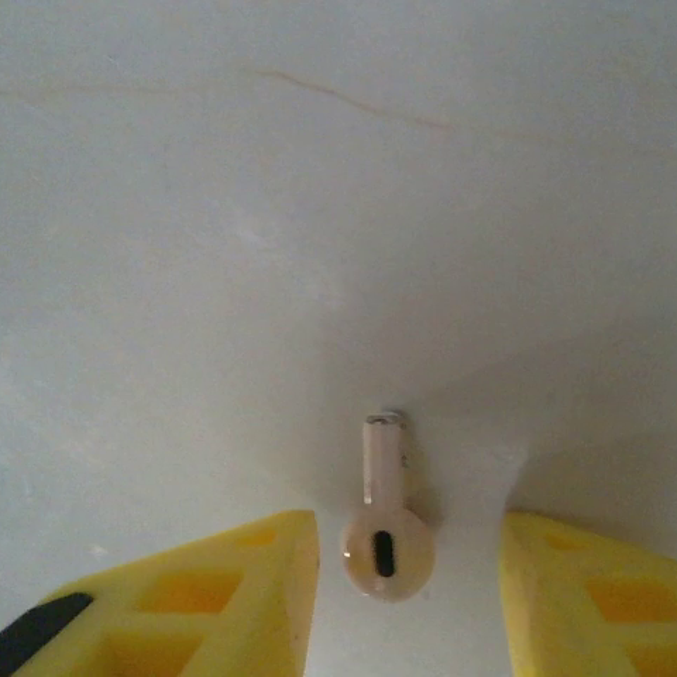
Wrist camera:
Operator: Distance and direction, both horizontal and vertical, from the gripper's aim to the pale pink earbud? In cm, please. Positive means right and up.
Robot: -0.4, +0.4
